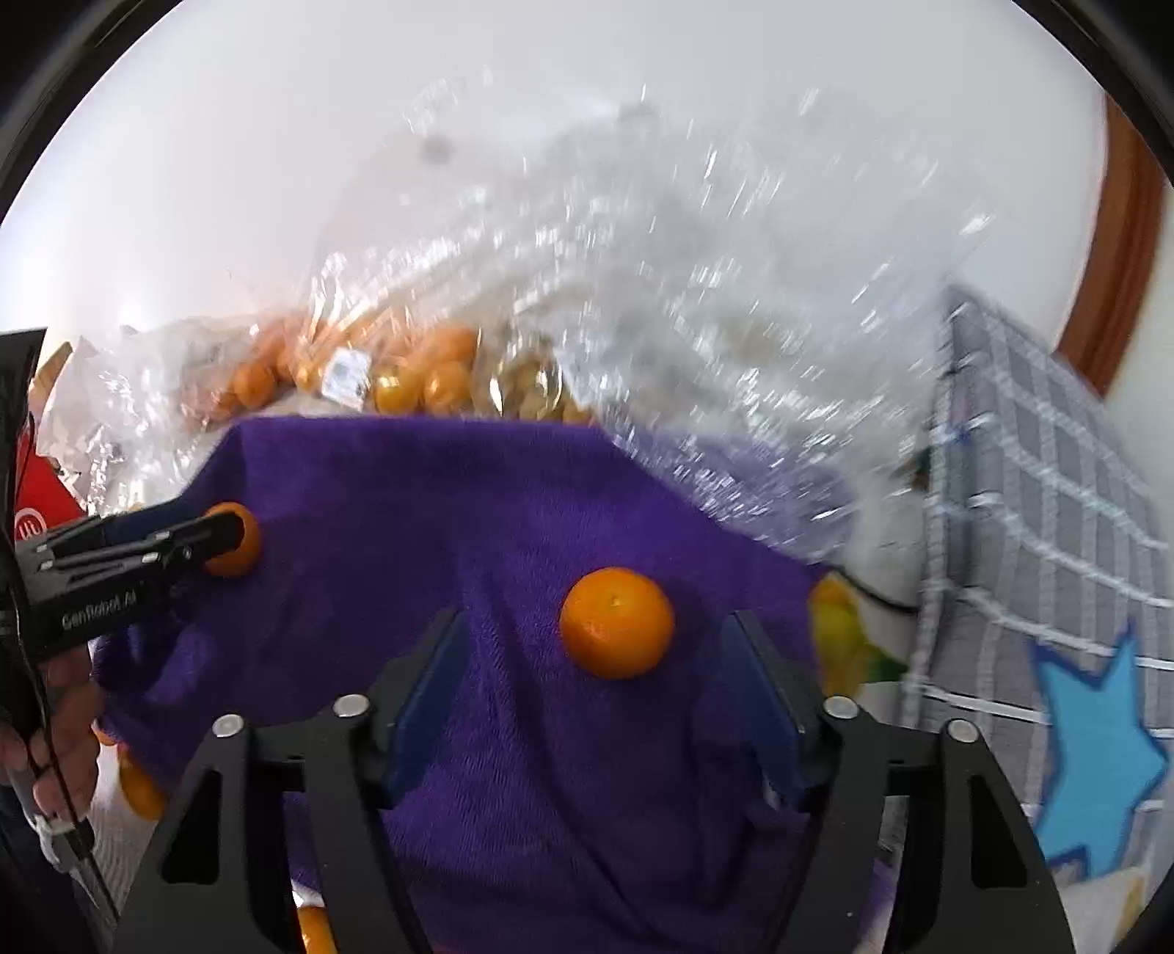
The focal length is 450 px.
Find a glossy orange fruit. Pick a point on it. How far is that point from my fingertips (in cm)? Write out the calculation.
Where the fingertips would meet: pixel (599, 625), depth ≈ 12.9 cm
Glossy orange fruit: pixel (617, 624), depth ≈ 14.8 cm
Forward = object depth − fingertip depth = 14.8 − 12.9 = 1.9 cm
Right of the fingertips ≈ 0.6 cm
Down from the fingertips ≈ 0.5 cm
Straight-line distance = √(forward² + right² + down²) = √(1.9² + 0.6² + 0.5²) = 2.1 cm
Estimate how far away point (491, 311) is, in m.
0.272
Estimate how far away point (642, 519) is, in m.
0.197
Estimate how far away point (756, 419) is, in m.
0.192
